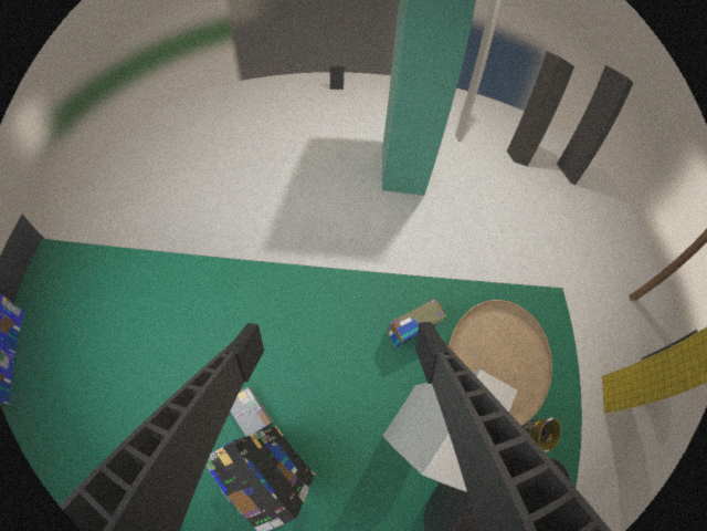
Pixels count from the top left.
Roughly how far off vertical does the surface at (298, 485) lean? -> 0°
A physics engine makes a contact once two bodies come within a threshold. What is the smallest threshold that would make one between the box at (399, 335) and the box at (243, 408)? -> 7.4 inches
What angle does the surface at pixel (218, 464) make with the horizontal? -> 0°
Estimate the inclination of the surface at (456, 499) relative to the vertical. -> 2°
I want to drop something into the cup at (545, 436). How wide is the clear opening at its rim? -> 1.8 inches
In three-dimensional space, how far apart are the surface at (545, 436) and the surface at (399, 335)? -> 11.6 inches
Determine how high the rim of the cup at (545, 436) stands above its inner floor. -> 1.7 inches
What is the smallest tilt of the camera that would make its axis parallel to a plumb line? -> 31°
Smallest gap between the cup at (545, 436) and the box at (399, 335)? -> 8.6 inches
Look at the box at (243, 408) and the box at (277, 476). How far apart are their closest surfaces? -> 0.2 inches
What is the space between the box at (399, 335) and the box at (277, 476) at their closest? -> 7.4 inches
